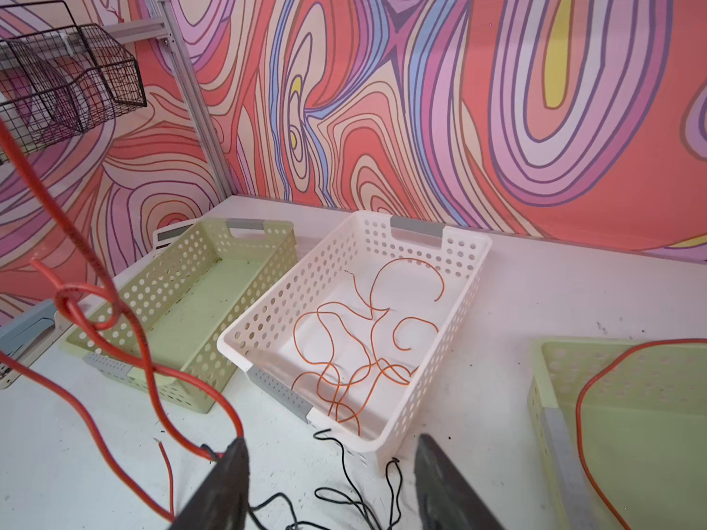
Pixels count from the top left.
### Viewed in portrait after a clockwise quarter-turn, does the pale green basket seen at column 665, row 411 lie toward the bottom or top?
Bottom

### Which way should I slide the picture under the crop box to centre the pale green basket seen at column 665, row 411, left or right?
Left

